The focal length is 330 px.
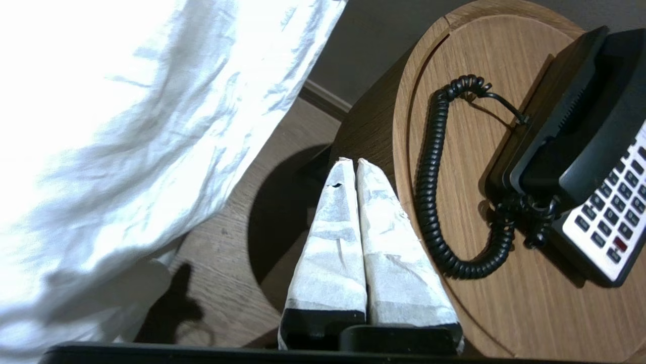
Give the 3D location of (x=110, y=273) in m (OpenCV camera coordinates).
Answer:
(-0.120, 0.049, 0.181)

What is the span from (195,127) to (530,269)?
32.2 centimetres

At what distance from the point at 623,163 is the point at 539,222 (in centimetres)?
12.1

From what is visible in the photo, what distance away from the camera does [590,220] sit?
0.29 m

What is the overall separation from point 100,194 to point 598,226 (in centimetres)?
38.6

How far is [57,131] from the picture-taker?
0.14 metres

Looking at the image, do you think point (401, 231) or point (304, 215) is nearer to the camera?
point (401, 231)

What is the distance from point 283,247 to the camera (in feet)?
2.86

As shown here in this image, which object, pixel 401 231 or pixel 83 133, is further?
pixel 83 133

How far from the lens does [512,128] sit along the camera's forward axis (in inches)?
13.18

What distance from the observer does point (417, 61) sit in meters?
0.30

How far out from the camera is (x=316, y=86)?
1.00 meters

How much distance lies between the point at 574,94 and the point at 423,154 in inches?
5.93

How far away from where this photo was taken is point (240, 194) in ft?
2.79

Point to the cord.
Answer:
[434, 192]

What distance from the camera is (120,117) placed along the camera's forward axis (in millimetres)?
154

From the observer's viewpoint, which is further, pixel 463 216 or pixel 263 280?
pixel 263 280

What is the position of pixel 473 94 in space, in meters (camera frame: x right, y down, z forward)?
(0.145, -0.089, 0.318)
